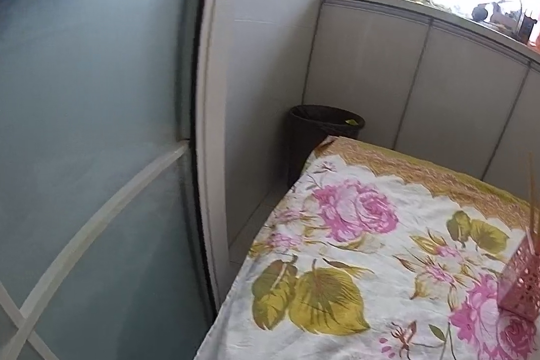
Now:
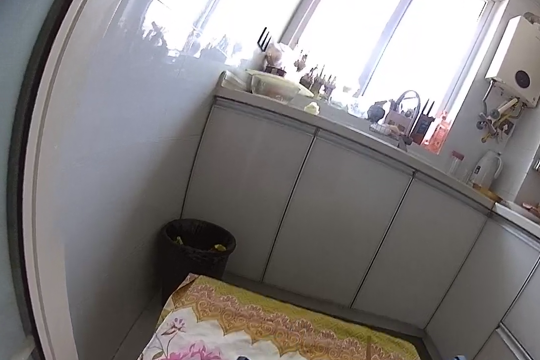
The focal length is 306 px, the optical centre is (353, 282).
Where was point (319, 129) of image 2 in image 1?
[434, 19]
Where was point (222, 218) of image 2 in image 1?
[345, 103]
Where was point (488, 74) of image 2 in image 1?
out of view
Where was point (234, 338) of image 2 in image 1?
[386, 179]
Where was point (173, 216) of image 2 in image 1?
[295, 103]
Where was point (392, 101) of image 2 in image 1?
[494, 3]
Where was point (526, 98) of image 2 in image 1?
out of view
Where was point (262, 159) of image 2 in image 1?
[381, 47]
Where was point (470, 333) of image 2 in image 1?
out of view
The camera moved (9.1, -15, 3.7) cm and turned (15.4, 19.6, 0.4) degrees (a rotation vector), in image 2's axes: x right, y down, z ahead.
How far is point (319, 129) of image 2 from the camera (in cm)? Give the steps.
Match in image 1: (434, 19)
Lens distortion: too large to triangulate
Depth by eye ≈ 96.8 cm
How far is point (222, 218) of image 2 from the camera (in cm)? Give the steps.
Match in image 1: (345, 103)
Lens distortion: too large to triangulate
Depth by eye ≈ 106.2 cm
